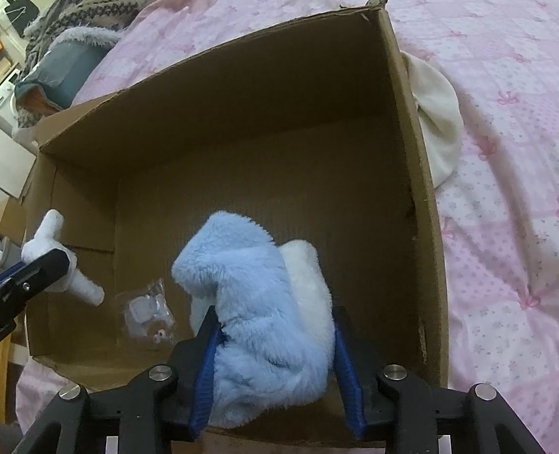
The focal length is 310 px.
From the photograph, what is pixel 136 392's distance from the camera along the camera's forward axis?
0.07m

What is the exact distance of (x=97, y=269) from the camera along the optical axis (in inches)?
10.33

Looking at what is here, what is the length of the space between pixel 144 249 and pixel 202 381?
0.719 ft

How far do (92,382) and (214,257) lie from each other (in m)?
0.14

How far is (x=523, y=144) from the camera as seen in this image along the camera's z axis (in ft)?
0.65

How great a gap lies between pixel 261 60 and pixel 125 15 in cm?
70.6

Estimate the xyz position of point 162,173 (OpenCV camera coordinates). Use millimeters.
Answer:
(-111, -52, 275)

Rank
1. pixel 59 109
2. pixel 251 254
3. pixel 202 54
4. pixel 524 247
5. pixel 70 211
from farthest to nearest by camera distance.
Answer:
1. pixel 59 109
2. pixel 70 211
3. pixel 524 247
4. pixel 202 54
5. pixel 251 254

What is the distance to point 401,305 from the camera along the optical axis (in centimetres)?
18.0

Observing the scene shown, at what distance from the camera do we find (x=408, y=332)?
0.17 meters

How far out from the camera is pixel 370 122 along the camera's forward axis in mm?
207

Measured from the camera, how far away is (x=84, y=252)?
0.25 m

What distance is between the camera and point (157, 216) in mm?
269

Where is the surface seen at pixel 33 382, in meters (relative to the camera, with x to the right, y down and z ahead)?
(-0.319, 0.197, 0.263)

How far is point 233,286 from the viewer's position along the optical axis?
98mm

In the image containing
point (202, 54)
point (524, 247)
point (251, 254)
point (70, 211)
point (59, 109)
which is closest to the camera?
point (251, 254)

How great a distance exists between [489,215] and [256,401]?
0.21 metres

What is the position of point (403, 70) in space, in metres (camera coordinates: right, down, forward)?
(0.049, -0.063, 0.104)

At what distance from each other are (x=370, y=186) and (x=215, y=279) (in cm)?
13.8

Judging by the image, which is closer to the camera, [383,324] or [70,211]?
[383,324]

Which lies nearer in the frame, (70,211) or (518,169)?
(518,169)

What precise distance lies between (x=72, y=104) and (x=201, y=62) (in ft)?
1.58
